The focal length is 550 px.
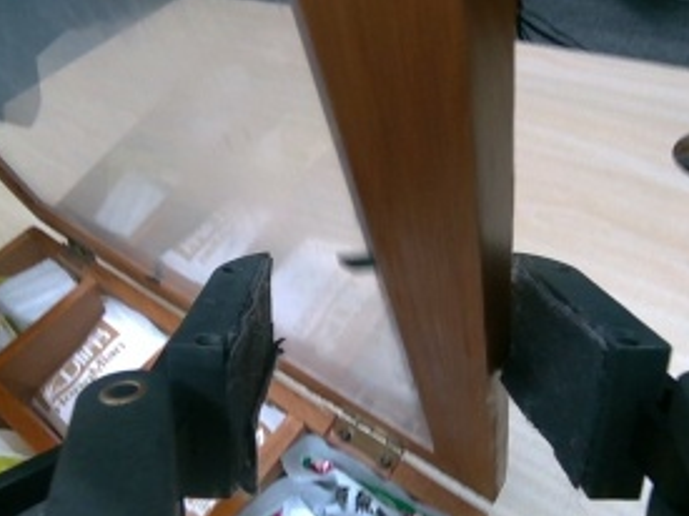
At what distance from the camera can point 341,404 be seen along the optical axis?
7.42 inches

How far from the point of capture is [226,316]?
75mm

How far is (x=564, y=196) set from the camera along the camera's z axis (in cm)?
30.4

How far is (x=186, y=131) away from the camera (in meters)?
0.09

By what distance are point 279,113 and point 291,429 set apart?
0.14 m

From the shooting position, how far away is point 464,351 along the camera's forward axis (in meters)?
0.08

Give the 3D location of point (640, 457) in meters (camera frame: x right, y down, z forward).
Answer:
(0.039, 0.026, 0.071)

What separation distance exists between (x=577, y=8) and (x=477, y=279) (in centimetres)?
186.8

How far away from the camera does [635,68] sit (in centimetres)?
37.2

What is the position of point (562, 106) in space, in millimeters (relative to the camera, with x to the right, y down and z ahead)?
(144, -100, 358)

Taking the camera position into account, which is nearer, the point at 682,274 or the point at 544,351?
the point at 544,351

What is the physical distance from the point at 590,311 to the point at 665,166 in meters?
0.28

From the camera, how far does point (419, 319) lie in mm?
85

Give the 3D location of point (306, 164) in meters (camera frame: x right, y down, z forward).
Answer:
(-0.005, -0.013, 0.074)

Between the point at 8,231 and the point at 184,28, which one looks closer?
the point at 184,28

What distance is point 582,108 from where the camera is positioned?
353mm

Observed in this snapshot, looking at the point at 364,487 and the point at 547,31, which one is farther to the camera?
the point at 547,31

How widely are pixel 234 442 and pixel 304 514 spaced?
111 millimetres

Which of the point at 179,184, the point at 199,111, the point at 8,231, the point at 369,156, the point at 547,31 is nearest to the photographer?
the point at 369,156

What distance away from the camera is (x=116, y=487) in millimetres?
51

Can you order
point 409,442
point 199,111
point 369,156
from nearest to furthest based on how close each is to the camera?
point 369,156 < point 199,111 < point 409,442

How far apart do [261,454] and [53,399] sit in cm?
10.8

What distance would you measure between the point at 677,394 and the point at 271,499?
0.14 m
